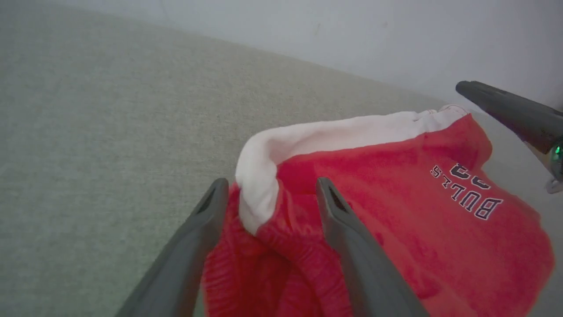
> Would point (219,160) be more than 3 inches from the camera in this shot?
Yes.
> How far back from the lens is point (48,138), in inches?
~4.5 inches.
> Need the farther of point (432,168) and point (390,214) from the camera.
Point (432,168).
> How far does the camera sit from point (107,250), in inches?
~3.7 inches.
